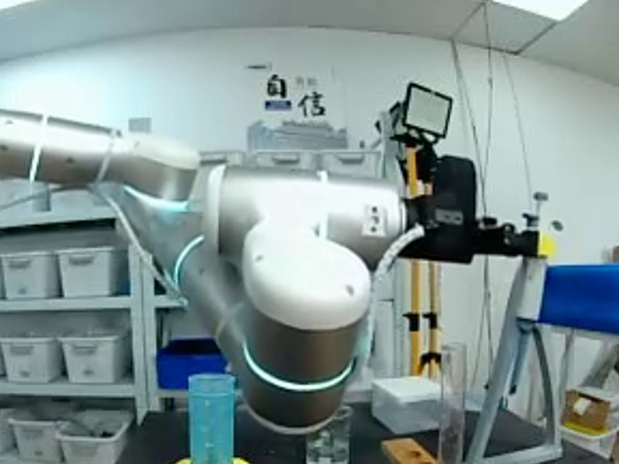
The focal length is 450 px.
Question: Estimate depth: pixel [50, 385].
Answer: 1.78 metres

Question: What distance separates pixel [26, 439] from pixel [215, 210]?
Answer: 2.07 metres

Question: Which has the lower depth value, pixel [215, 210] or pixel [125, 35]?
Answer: pixel [215, 210]

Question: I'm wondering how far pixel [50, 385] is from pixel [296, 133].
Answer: 1.93 metres

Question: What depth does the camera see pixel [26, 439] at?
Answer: 1.70 metres

